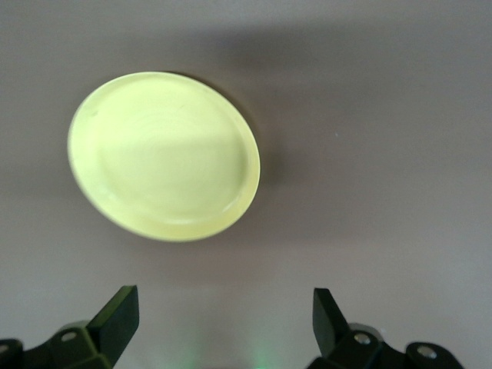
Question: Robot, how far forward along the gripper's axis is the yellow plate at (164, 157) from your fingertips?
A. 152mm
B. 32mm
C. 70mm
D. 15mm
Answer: A.

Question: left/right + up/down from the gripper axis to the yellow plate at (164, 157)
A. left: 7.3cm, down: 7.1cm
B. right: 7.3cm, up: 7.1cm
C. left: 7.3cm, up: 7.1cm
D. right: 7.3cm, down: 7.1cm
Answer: C.

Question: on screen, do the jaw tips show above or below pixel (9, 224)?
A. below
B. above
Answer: A.

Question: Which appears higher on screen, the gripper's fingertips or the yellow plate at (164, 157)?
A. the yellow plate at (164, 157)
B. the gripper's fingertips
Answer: A.

